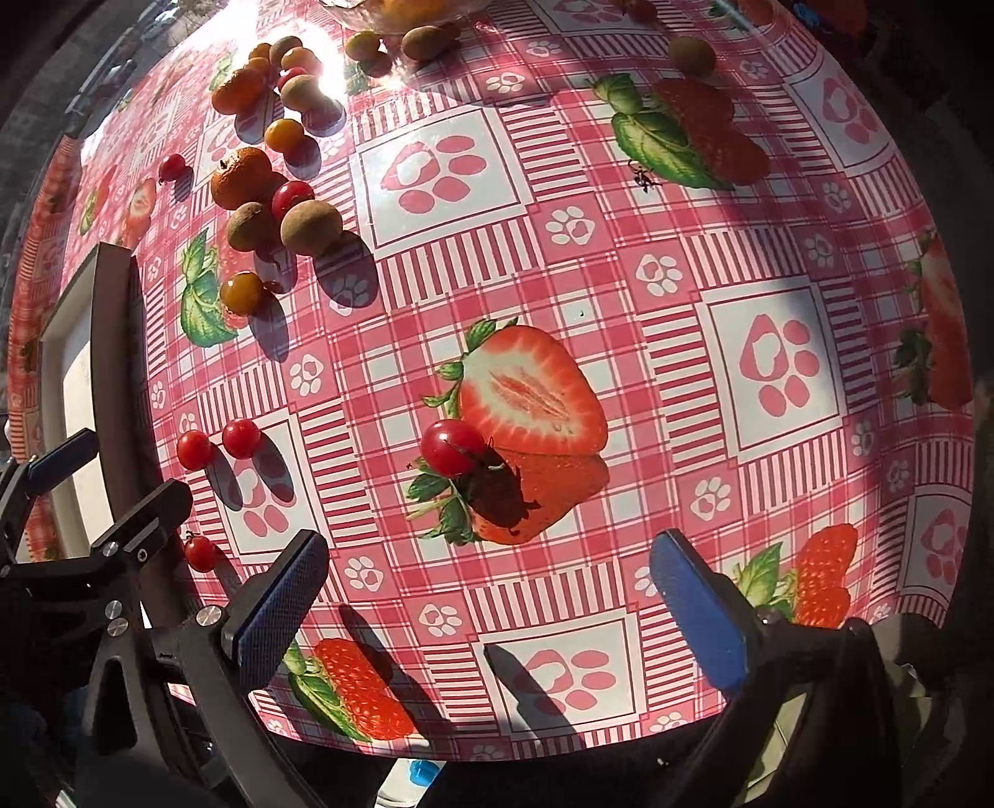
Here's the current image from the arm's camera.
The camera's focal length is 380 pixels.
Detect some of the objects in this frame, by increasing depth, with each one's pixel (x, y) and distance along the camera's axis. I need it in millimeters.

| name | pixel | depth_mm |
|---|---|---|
| brown kiwi fruit | [310, 227] | 131 |
| red cherry tomato | [451, 448] | 132 |
| red cherry tomato | [292, 192] | 135 |
| brown kiwi fruit | [251, 227] | 140 |
| red cherry tomato | [241, 437] | 149 |
| red cherry tomato | [199, 552] | 161 |

